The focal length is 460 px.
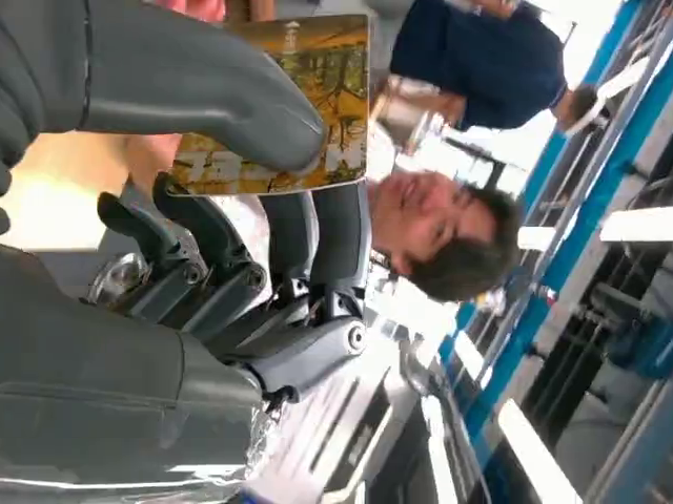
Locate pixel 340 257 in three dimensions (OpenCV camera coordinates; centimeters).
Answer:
(0.1, 0.2, 13.4)

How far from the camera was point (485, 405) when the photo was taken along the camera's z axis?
3698 millimetres

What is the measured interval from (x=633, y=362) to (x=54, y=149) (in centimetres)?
211.9

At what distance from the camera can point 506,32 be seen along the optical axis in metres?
1.754

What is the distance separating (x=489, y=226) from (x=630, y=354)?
1.566 meters

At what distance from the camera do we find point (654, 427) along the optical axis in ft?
6.328

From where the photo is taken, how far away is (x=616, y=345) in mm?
1936

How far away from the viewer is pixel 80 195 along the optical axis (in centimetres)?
55.0

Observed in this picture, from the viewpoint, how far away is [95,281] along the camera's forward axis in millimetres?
1834

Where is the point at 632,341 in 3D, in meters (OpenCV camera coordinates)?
(1.185, 0.362, 1.863)

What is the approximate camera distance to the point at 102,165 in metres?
0.567

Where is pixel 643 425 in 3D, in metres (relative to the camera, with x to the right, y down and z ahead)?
(1.286, 0.733, 1.949)

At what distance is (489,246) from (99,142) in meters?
0.567

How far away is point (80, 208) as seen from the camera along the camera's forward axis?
1.840 feet

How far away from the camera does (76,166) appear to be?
521mm
